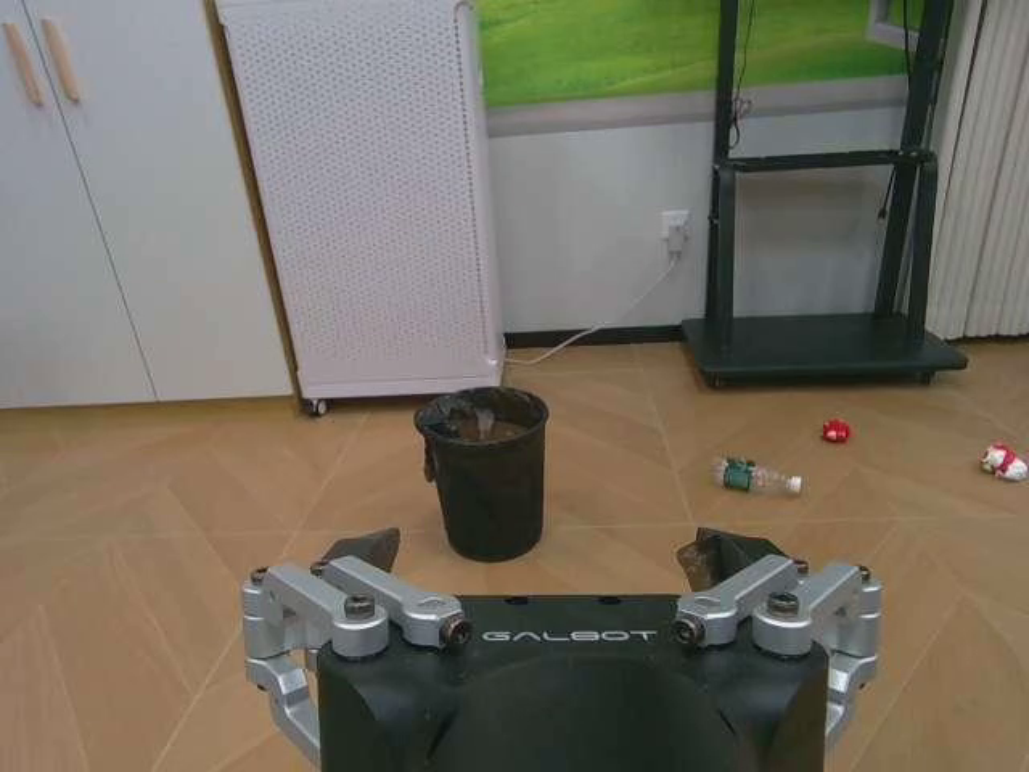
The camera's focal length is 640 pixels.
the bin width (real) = 0.21 m
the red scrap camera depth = 1.48 m
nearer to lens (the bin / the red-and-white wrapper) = the bin
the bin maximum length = 0.33 m
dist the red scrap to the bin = 0.90 m
